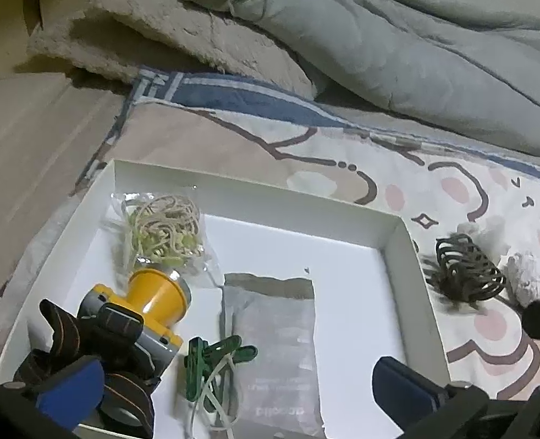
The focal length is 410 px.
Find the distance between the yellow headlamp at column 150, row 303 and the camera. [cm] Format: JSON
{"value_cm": 28.0}

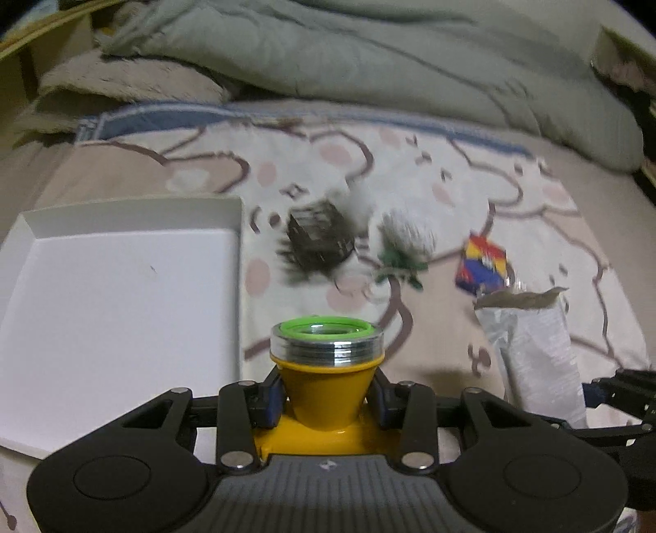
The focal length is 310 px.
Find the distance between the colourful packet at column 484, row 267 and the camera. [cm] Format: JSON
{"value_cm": 33.7}

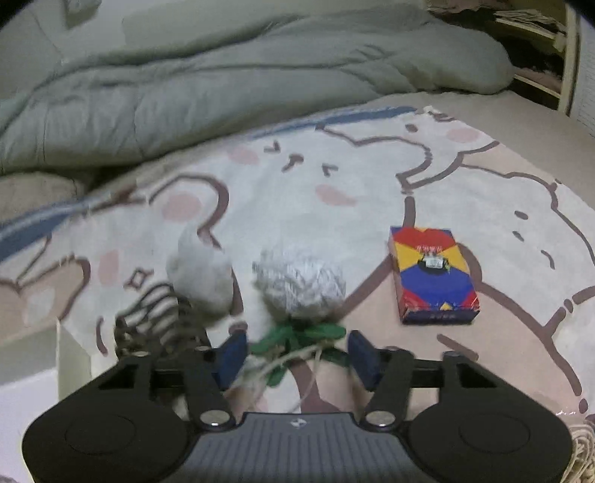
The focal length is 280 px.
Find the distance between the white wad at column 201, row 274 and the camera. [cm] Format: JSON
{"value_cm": 18.2}

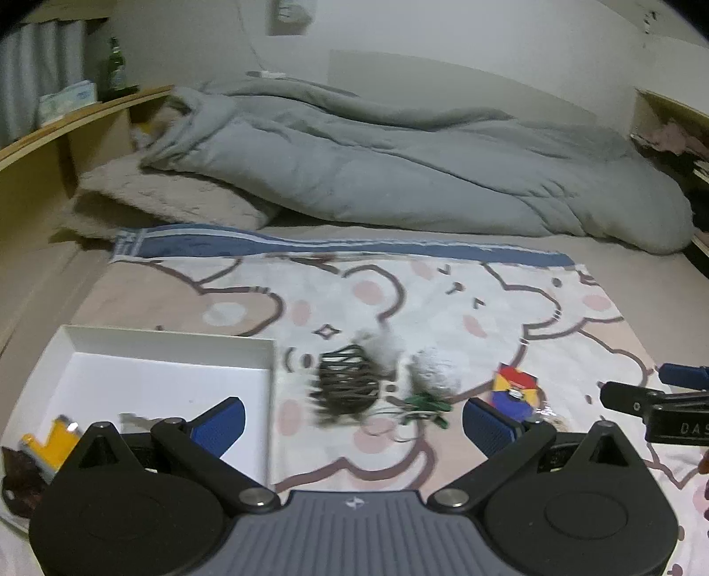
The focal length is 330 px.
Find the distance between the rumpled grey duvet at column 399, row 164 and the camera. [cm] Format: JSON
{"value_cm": 69.6}

